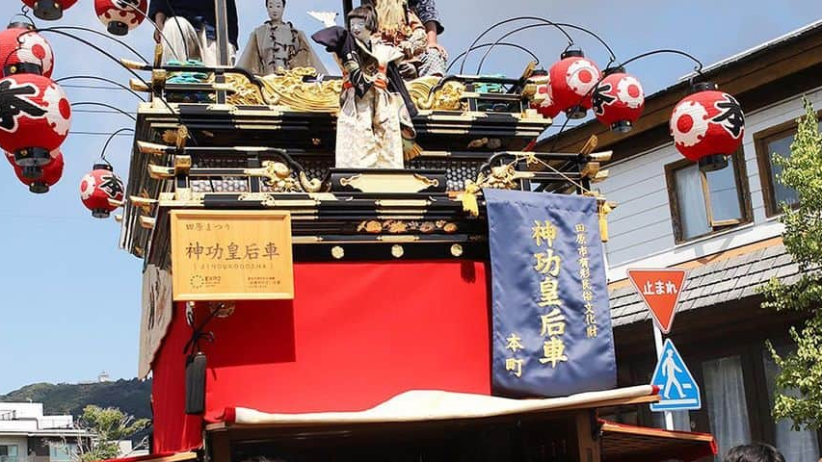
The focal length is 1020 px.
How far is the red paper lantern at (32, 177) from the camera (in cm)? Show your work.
Edges: (7, 161), (64, 161)
Real span ≈ 36.8 cm
Span in the image = 64 − 7 = 57 px
Distance from the camera = focal length × real span / span in the image = 1020 × 36.8 / 57 = 658.5 cm
